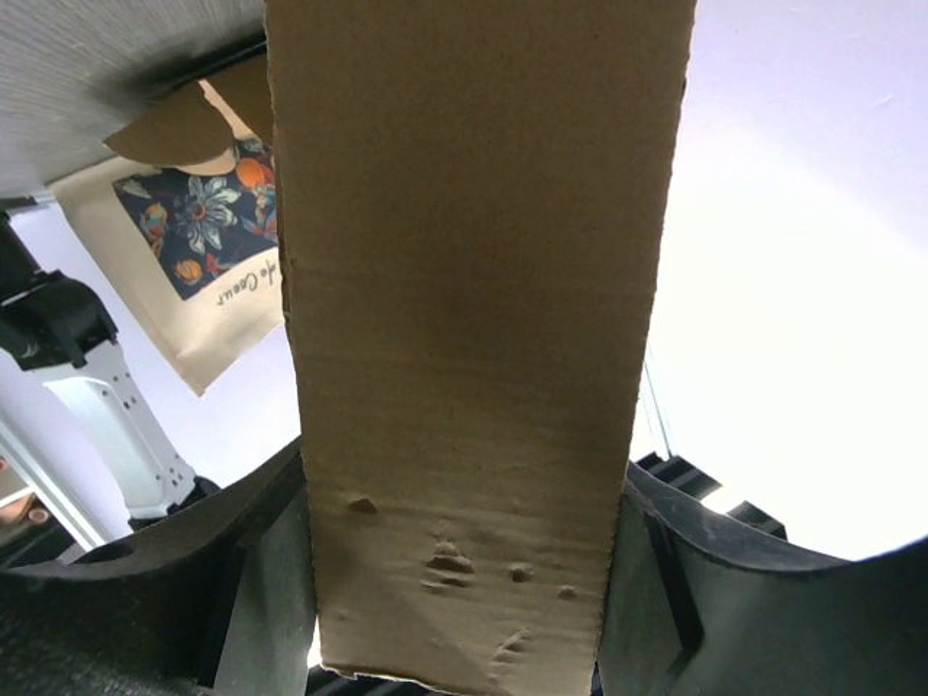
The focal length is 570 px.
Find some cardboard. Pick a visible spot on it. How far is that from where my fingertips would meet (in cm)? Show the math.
Where the fingertips would meet: pixel (452, 421), depth ≈ 14.9 cm
Cardboard: pixel (474, 151), depth ≈ 7.4 cm
Forward = object depth - fingertip depth = 7.4 - 14.9 = -7.5 cm
Right of the fingertips ≈ 0.5 cm
Down from the fingertips ≈ -4.4 cm
Distance = √(forward² + right² + down²) = √((-7.5)² + 0.5² + (-4.4)²) = 8.7 cm
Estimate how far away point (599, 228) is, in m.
0.076
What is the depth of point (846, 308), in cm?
65.9
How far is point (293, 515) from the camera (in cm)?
9.1
